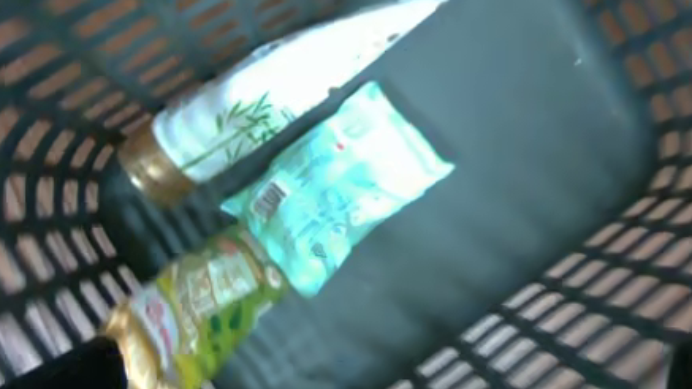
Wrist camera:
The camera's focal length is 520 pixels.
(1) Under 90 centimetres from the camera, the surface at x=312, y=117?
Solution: yes
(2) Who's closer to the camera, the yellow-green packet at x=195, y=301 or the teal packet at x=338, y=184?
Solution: yellow-green packet
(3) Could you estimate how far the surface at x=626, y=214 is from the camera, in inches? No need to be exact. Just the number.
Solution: 14
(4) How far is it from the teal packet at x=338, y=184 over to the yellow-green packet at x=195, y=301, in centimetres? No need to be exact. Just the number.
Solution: 12
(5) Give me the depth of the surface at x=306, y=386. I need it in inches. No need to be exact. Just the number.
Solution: 14
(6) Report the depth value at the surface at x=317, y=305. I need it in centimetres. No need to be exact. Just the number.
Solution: 36
